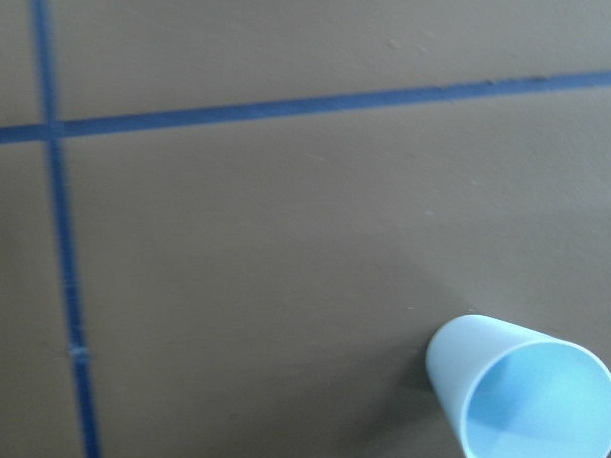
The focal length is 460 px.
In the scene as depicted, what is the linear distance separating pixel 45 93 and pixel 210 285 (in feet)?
0.487

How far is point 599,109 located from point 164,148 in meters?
0.272

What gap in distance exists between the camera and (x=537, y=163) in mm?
292

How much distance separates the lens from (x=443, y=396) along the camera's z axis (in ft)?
0.816

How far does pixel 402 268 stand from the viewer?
290 millimetres

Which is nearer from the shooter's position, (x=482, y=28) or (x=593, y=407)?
(x=593, y=407)

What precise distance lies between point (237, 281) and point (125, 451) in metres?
0.127

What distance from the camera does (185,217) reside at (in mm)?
280

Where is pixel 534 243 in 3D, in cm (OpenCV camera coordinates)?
(14.5, 1.0, 29.4)

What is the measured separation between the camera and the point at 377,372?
29.2 centimetres

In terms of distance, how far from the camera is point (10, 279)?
0.275 m

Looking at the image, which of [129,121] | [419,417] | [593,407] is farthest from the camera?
[419,417]

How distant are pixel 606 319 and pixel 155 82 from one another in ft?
1.054

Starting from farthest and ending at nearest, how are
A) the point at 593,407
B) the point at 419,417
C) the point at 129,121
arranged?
the point at 419,417
the point at 129,121
the point at 593,407

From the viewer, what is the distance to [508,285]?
29.5 centimetres

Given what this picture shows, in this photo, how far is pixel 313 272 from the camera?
28.6 centimetres

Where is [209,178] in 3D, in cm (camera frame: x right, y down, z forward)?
(-5.8, -3.1, 27.9)

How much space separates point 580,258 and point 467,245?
0.076 meters

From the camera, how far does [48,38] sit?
0.270 metres

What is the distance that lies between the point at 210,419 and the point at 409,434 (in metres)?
0.127

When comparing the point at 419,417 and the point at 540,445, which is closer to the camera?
the point at 540,445

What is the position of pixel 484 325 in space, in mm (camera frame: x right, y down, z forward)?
(102, 55, 262)
